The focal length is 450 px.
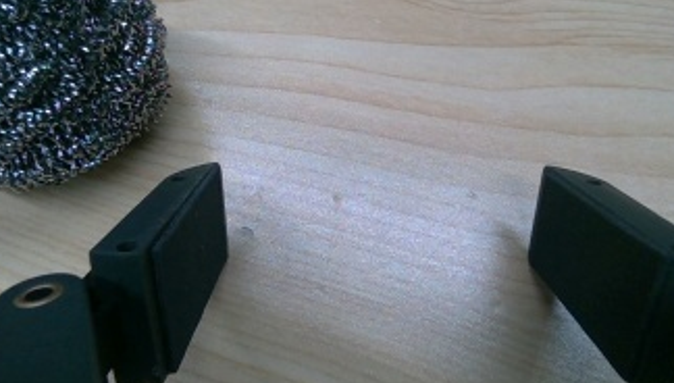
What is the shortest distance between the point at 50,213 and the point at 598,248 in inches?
4.80

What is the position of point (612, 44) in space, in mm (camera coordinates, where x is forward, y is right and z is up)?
(140, 87, 47)

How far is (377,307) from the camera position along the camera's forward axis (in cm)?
10.5

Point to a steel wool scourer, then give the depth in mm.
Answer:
(15,55), 82 mm

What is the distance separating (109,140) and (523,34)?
12.3cm

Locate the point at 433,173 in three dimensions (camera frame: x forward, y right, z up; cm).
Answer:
(12.0, 2.6, 0.5)

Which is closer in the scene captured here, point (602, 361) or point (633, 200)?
point (633, 200)

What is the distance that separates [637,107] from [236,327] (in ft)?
0.42

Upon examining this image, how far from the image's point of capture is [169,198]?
78 millimetres

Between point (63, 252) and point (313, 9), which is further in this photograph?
point (313, 9)

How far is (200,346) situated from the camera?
0.331 ft

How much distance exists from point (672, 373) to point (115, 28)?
119 mm

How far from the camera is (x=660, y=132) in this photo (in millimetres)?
127

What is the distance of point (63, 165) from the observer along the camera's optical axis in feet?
0.33

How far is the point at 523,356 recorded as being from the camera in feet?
0.33

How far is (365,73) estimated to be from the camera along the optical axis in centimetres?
13.3

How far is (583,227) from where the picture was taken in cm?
7.8

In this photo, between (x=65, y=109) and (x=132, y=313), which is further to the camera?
(x=65, y=109)
